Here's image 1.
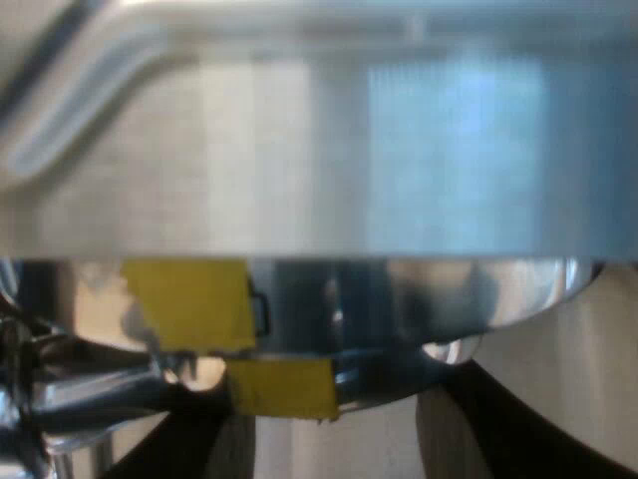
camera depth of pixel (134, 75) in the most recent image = 0.07 m
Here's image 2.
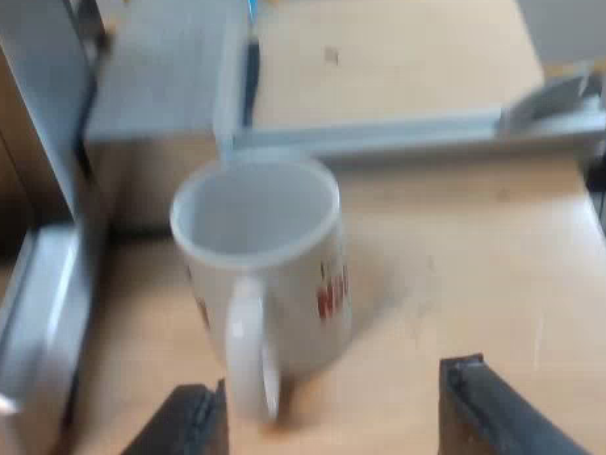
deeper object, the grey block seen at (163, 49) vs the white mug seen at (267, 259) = the grey block
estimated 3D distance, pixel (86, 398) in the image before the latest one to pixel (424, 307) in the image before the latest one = 0.06 m
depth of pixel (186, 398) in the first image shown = 0.09 m
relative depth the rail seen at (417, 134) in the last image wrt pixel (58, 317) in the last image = 0.11 m
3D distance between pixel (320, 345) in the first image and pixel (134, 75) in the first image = 0.04 m
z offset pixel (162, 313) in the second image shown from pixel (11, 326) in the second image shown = 0.07 m
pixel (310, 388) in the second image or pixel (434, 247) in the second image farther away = pixel (434, 247) in the second image
